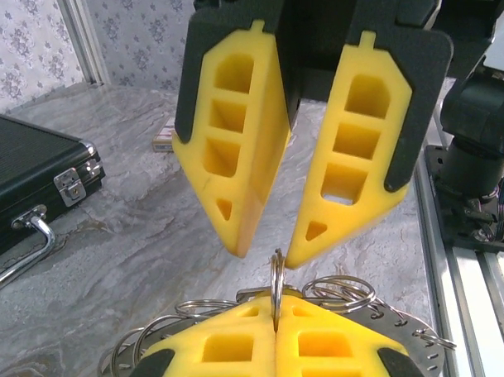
Teleop check — nudging the hand 600 millimeters forward, would it still be short of the black case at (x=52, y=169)? (yes/no)
No.
Looking at the image, is the black case situated on the gripper's left or right? Tell me briefly.
The black case? left.
